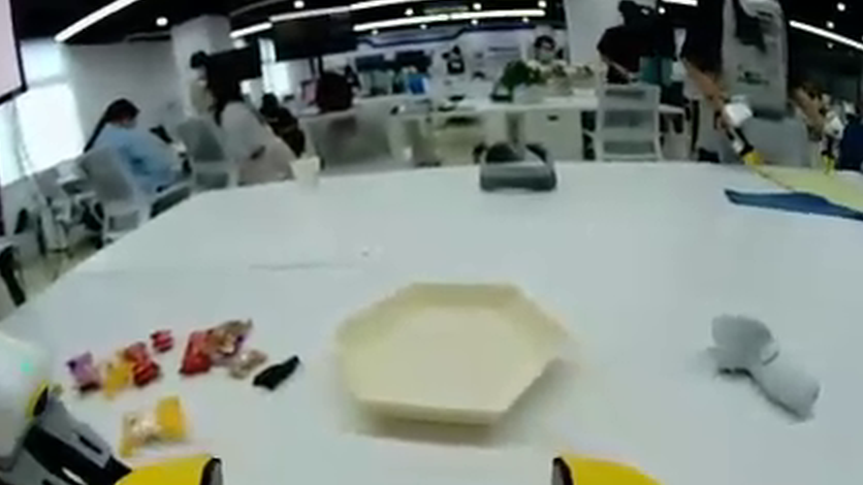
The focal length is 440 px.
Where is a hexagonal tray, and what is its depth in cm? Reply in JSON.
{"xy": [436, 351], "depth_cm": 41.4}
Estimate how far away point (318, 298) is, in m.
0.558
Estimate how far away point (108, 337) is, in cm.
51.5
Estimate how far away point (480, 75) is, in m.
5.098
